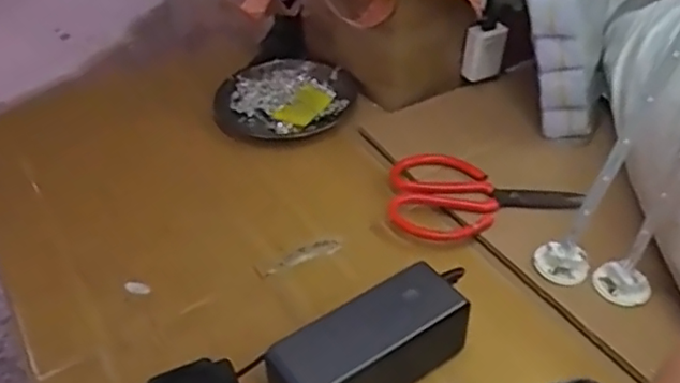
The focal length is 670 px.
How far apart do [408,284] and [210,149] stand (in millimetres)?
325

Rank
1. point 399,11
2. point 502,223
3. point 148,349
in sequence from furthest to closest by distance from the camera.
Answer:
point 399,11 → point 502,223 → point 148,349

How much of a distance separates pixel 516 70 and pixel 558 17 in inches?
6.94

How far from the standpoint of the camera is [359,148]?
0.674 meters

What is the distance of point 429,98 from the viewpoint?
0.710 metres

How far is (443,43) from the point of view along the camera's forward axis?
2.225ft

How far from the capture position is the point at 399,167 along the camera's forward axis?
60.3 cm

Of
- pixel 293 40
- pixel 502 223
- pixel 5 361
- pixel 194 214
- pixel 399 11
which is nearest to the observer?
pixel 502 223

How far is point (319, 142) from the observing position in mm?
674

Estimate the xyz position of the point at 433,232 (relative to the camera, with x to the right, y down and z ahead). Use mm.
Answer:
(77, 33, 548)

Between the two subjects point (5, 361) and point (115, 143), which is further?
point (5, 361)

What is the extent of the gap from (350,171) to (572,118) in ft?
0.721

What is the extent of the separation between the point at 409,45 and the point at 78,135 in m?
0.338

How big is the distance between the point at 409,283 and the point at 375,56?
293 millimetres

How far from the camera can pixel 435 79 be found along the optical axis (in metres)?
0.709

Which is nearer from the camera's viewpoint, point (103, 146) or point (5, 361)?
point (103, 146)

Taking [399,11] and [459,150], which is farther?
[459,150]

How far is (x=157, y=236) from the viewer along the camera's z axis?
2.198ft

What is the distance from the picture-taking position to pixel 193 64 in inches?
42.85

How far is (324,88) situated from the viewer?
0.725 metres

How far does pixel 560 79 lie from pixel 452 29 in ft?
0.417

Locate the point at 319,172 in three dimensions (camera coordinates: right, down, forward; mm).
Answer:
(-21, -20, 684)

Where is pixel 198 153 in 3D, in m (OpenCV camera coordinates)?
(-0.147, -0.039, 0.694)
